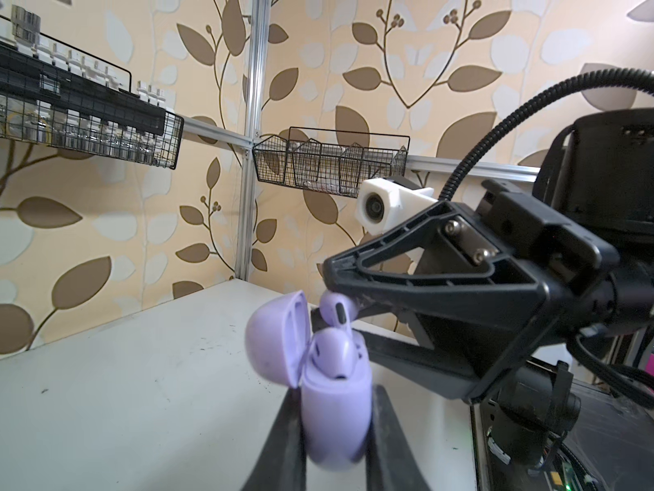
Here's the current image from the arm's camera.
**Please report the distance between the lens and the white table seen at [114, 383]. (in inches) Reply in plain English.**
The camera is separated from the white table seen at [114, 383] by 17.1 inches.

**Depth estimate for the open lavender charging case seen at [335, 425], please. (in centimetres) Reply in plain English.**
Measured from the camera, the open lavender charging case seen at [335, 425] is 6.9 centimetres away.

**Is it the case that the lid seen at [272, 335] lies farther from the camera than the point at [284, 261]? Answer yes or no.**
No

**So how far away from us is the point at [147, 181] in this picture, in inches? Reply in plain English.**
In this image, the depth of the point at [147, 181] is roughly 24.9 inches.

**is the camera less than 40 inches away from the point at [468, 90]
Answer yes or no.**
Yes

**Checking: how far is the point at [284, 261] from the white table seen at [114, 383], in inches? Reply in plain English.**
The point at [284, 261] and the white table seen at [114, 383] are 20.8 inches apart.

